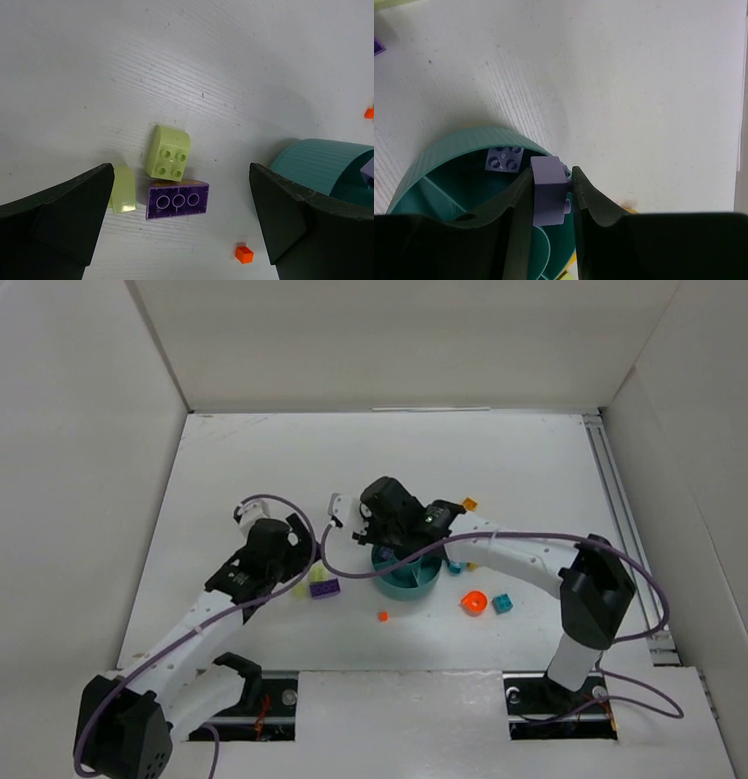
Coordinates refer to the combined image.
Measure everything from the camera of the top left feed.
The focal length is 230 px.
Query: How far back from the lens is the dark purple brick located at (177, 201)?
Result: Approx. 0.225 m.
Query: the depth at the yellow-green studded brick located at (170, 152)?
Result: Approx. 0.206 m.
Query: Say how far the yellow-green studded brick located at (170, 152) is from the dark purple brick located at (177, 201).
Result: Approx. 0.052 m.
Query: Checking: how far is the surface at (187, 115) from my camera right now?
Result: Approx. 0.233 m.
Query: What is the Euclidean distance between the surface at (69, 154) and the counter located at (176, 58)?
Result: Approx. 0.129 m.
